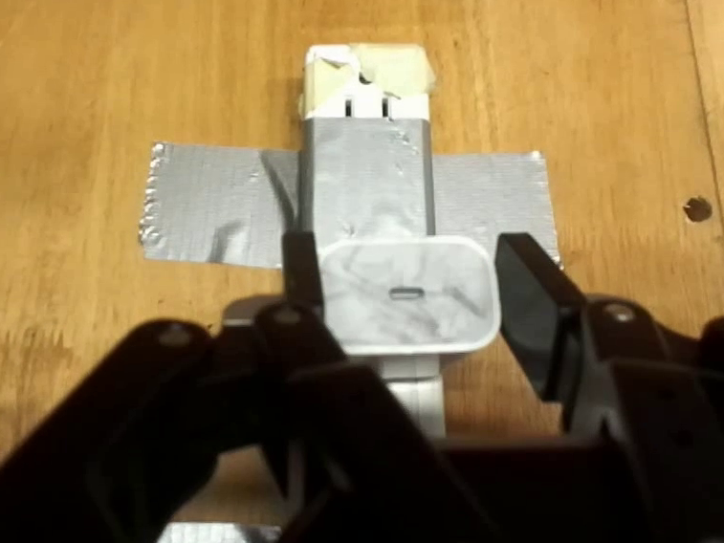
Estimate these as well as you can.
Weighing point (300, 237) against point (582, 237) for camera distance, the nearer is point (300, 237).
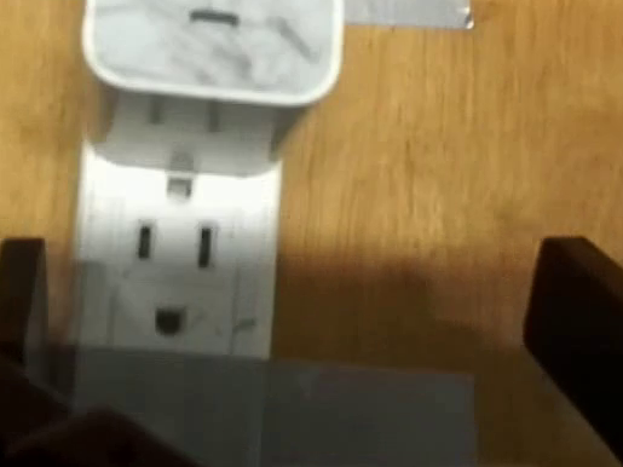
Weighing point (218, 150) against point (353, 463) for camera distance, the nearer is point (218, 150).
